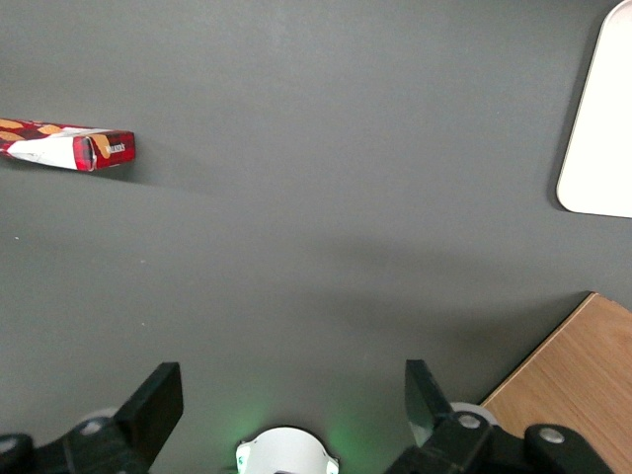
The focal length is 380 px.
How distant is the box near (67, 146) from the spot at (483, 352)? In metres, please. 0.659 metres
In terms of depth, which comes first from the camera: the box near (67, 146) or the spot at (483, 352)? the box near (67, 146)
Depth to the spot at (490, 320), please. In metres, please. 0.600 metres
From the camera's point of view, how much farther is the spot at (357, 428) than the spot at (516, 138)? In metres, please. 0.161 metres
how far away is the spot at (565, 210) from the camera in this shot
In metres, please. 0.543 metres
Using depth, how far is the spot at (565, 210) from the spot at (569, 369)? In metres, please. 0.223 metres
